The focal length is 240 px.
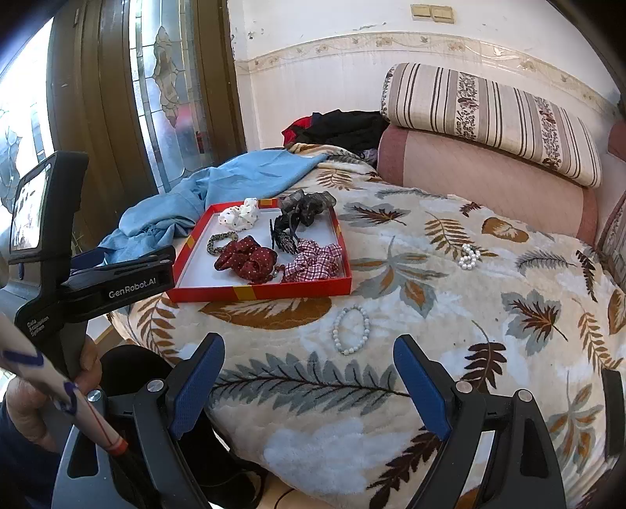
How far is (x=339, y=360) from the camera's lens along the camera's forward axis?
0.241m

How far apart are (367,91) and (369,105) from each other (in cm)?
6.7

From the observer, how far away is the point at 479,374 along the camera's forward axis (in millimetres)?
200

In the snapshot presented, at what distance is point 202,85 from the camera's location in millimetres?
872

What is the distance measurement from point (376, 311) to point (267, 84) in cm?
133.0

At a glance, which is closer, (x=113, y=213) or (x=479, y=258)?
(x=479, y=258)

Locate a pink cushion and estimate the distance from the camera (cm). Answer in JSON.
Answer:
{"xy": [488, 176], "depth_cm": 50.4}

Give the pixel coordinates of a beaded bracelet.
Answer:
(351, 330)

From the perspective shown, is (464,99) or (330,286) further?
(464,99)

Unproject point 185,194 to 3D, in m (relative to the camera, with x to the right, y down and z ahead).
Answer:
(-0.314, -0.194, 0.533)

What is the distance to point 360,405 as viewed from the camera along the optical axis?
0.200 metres

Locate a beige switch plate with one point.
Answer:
(432, 13)

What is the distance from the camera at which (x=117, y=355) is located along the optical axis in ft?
0.662

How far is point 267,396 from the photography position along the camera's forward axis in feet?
0.716

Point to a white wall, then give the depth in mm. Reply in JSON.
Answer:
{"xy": [333, 74], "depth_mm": 814}

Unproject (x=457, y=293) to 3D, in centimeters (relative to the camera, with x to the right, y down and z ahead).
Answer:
(21.8, 3.4, 30.4)

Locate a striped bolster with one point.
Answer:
(488, 114)

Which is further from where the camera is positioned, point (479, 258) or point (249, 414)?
point (479, 258)

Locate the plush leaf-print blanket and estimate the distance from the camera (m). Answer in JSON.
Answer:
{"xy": [449, 313], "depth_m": 0.278}

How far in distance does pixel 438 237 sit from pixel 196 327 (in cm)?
44.0

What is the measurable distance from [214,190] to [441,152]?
2.134 feet

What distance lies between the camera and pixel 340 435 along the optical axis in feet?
0.596

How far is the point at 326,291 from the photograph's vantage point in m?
0.311
